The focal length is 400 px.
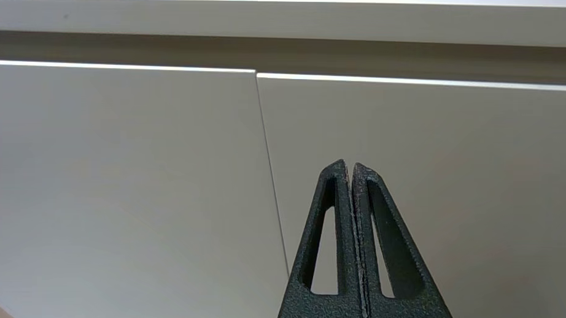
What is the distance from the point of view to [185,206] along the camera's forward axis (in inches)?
14.92

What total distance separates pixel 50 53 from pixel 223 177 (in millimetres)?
151

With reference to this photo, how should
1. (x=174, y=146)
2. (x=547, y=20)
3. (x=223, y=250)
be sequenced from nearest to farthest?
(x=547, y=20) < (x=174, y=146) < (x=223, y=250)

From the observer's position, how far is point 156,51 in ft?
0.925

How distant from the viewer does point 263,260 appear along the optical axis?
420 mm

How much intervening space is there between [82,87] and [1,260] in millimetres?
355

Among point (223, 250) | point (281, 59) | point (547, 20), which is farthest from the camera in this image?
point (223, 250)

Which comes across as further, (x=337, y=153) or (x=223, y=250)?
(x=223, y=250)

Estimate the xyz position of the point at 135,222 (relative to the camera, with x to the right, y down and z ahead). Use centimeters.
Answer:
(-14.9, 6.5, 41.3)

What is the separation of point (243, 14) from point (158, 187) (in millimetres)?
185

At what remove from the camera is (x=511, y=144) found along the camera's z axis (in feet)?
0.863

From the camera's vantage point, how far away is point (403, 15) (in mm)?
230

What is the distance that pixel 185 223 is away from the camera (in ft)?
1.310

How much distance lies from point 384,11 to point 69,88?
0.231 meters

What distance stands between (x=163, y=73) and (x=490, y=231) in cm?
28.7

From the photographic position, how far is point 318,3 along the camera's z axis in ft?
0.775

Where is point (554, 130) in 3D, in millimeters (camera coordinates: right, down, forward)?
(180, -19, 249)

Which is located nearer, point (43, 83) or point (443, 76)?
point (443, 76)

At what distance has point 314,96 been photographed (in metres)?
0.271

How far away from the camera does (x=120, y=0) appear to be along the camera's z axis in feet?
0.857

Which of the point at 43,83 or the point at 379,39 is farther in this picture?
the point at 43,83

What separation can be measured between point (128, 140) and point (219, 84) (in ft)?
0.336

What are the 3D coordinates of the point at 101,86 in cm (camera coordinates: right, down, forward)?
(-12.9, -5.2, 30.2)
